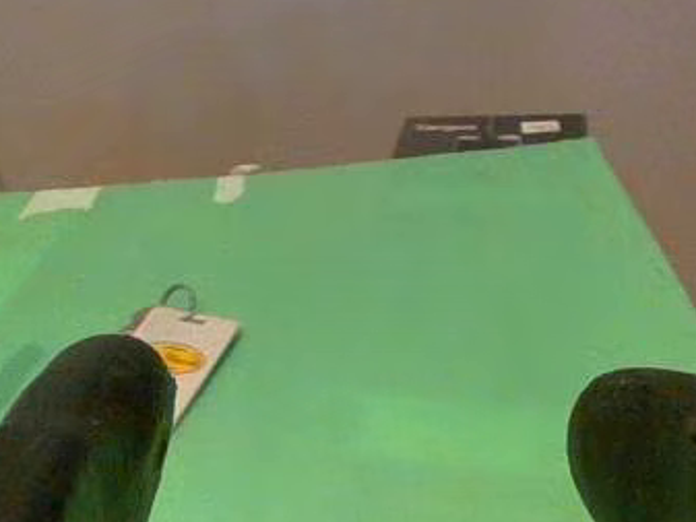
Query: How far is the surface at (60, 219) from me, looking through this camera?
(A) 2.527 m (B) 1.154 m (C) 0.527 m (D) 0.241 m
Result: C
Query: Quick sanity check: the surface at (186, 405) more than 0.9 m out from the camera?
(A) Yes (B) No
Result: B
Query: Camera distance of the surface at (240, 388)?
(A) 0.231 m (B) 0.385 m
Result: B
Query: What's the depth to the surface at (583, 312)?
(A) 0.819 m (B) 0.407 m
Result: B
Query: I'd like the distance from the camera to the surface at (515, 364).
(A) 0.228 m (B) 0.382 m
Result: B
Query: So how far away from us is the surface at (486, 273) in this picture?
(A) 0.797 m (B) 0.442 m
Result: B
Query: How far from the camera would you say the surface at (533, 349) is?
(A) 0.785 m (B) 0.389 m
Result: B
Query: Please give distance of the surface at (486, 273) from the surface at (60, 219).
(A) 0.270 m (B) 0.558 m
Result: A
